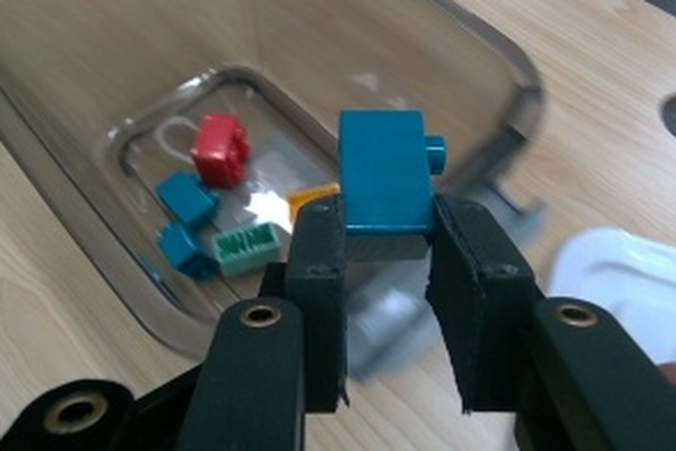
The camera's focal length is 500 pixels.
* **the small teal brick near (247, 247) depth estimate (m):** 0.26
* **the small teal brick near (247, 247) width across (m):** 0.03
